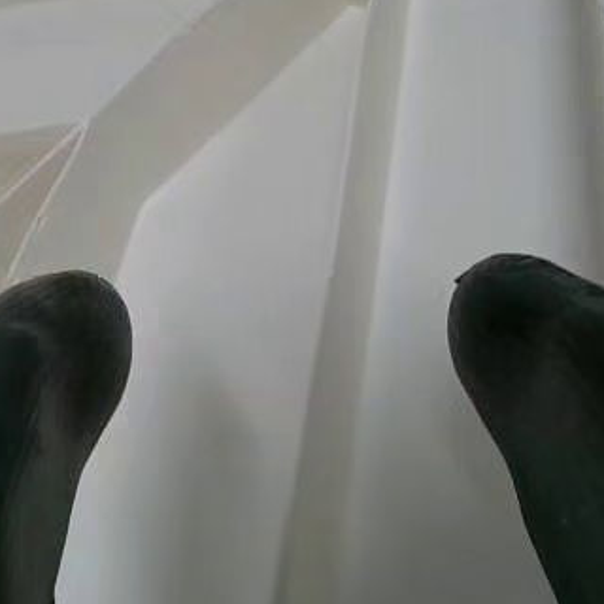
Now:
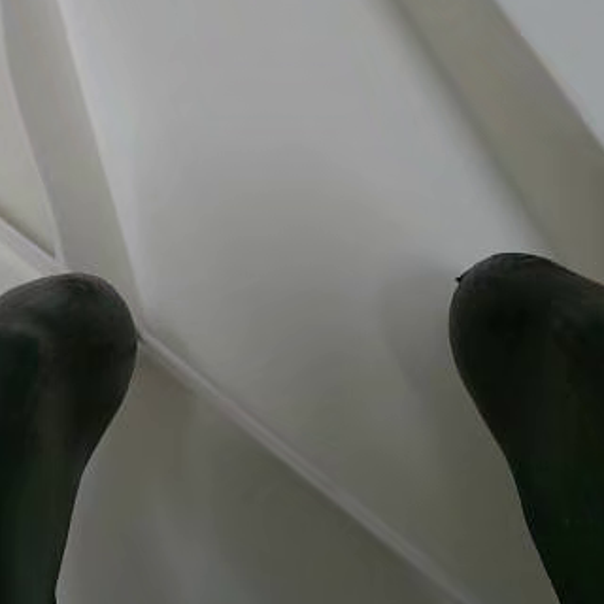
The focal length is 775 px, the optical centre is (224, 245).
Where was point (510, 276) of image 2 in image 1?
on the gripper
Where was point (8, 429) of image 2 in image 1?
on the gripper
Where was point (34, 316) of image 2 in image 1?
on the gripper
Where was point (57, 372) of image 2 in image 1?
on the gripper
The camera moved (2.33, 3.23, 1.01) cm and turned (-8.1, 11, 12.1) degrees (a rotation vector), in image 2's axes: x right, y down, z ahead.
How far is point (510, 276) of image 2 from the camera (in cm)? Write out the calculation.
Match in image 1: it moves with the camera, so can't triangulate
Depth ≈ 8.9 cm
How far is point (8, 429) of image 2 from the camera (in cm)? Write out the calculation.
Match in image 1: it moves with the camera, so can't triangulate
Depth ≈ 6.4 cm
